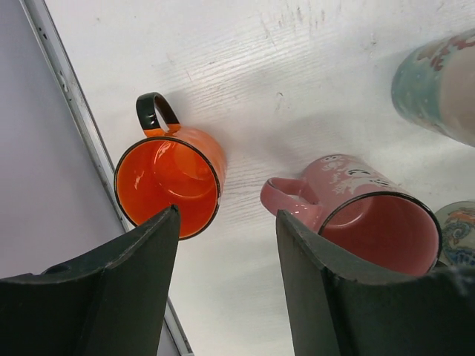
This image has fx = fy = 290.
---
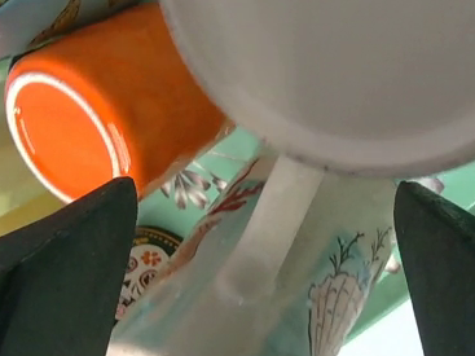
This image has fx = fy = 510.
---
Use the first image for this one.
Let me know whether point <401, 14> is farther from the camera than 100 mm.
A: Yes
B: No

A

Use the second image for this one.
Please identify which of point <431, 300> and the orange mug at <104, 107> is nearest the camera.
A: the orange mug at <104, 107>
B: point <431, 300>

B

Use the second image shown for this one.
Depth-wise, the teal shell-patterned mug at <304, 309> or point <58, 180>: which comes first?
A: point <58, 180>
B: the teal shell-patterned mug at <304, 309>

B

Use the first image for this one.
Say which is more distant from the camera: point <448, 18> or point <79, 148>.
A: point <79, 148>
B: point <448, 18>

A

